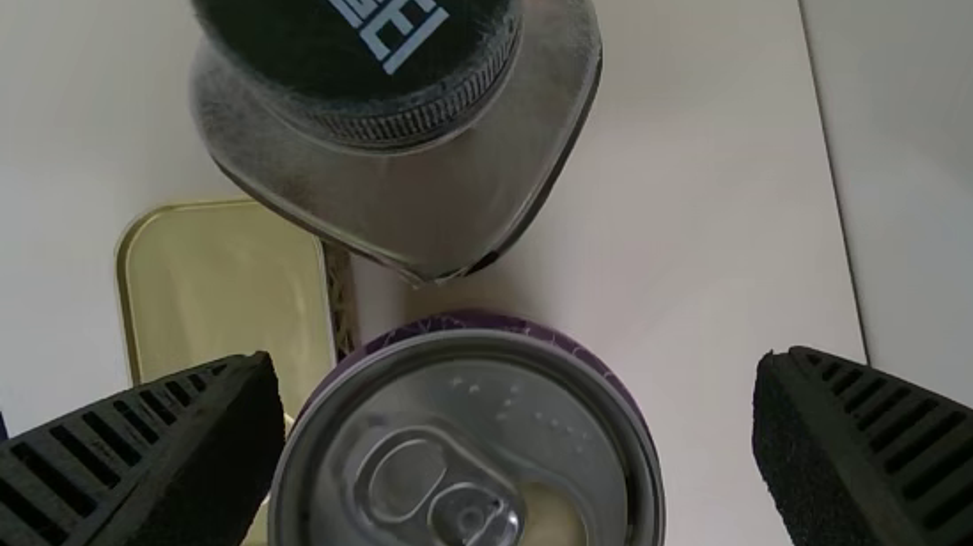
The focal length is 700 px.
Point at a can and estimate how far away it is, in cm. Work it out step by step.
Pixel: (467, 520)
Opposite edges: (270, 511), (663, 511)
Apparent size = 663 - 270 = 393 px
True size: about 5.5 cm
Depth = focal length * true size / apparent size = 700 * 5.5 / 393 = 9.8 cm
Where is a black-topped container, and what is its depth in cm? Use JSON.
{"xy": [396, 70], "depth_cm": 8.1}
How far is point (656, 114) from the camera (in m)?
0.249
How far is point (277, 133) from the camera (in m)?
0.110
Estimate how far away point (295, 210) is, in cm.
12.3
